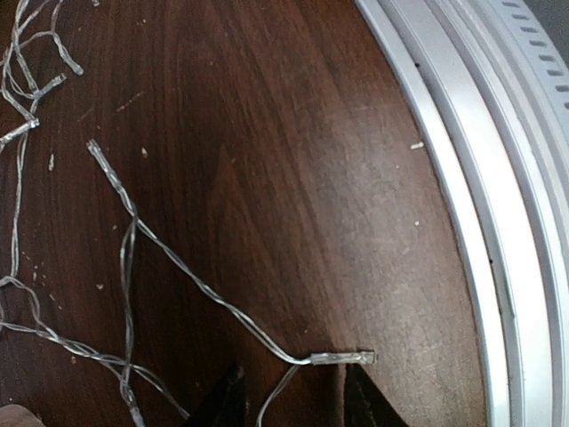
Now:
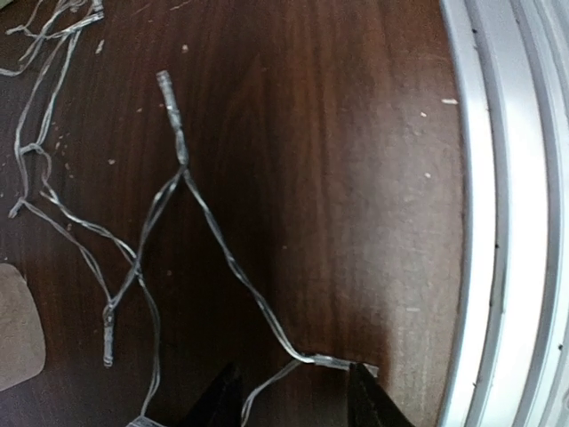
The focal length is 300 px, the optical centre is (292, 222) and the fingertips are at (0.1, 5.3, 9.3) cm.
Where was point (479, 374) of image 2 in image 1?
[509, 373]
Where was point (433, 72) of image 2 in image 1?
[394, 121]
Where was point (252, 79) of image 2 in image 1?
[224, 173]
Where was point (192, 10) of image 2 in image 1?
[140, 108]
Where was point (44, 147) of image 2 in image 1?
[20, 279]
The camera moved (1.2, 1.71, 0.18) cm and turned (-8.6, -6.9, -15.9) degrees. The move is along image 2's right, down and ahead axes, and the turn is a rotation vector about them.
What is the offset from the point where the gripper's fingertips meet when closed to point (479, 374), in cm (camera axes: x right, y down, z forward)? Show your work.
Match in image 1: (509, 373)
Lens distortion: too large to triangulate
Depth ≈ 9.9 cm
Right of the camera ≈ 7.9 cm
Down from the camera ≈ 6.4 cm
From the fingertips = (right, down, depth) − fingertips = (7.9, 6.4, 9.9) − (0.1, 5.3, 9.3) = (7.8, 1.1, 0.6) cm
Is that point where the fingertips would close? no
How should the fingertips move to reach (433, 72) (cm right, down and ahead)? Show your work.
Match in image 1: (394, 121)
Lens distortion: too large to triangulate
Depth ≈ 10.3 cm
Right of the camera ≈ 5.8 cm
Down from the camera ≈ -6.1 cm
From the fingertips = (right, down, depth) − fingertips = (5.8, -6.1, 10.3) − (0.1, 5.3, 9.3) = (5.7, -11.4, 1.0) cm
Is that point where the fingertips would close? no
